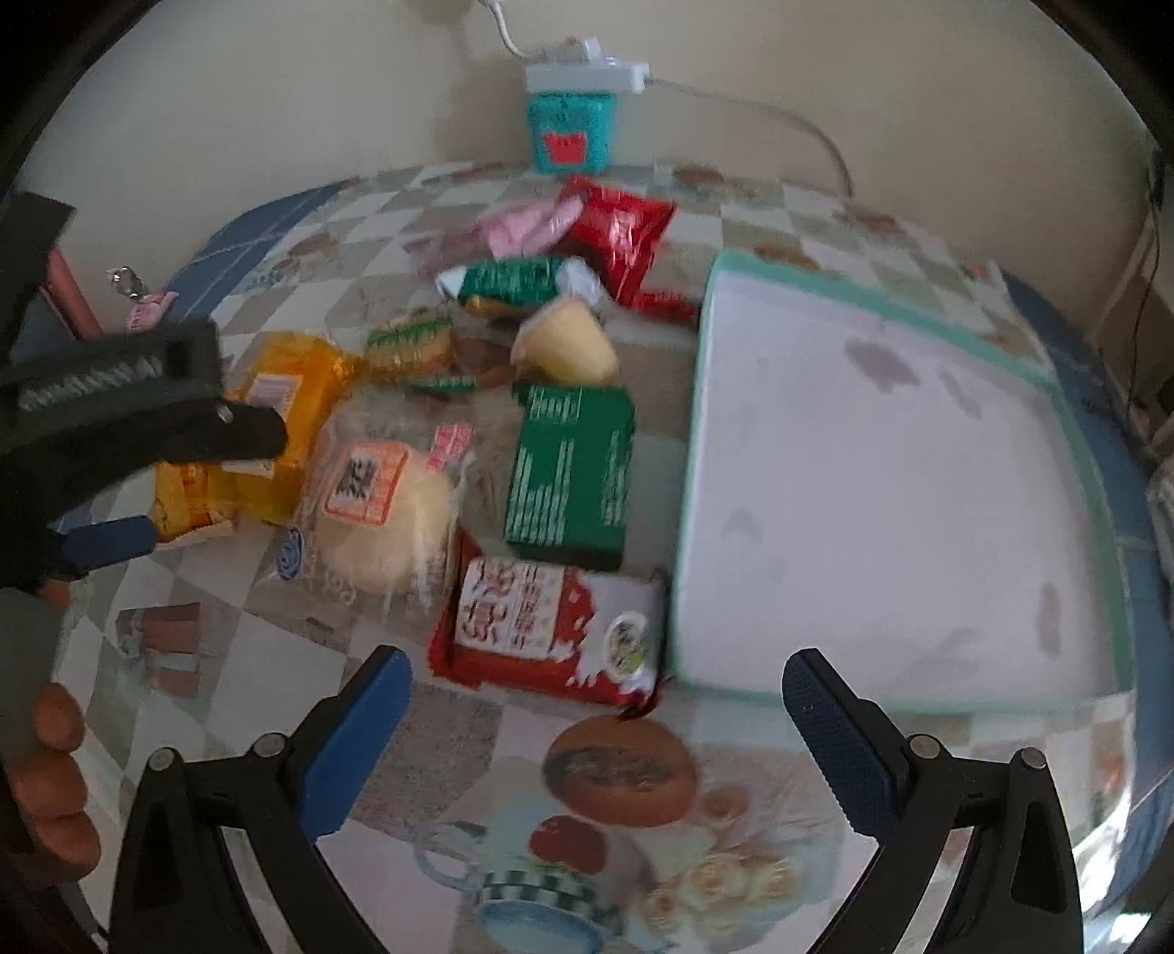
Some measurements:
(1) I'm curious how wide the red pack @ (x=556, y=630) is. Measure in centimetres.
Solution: 4.0
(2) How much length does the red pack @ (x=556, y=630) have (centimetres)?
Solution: 6.9
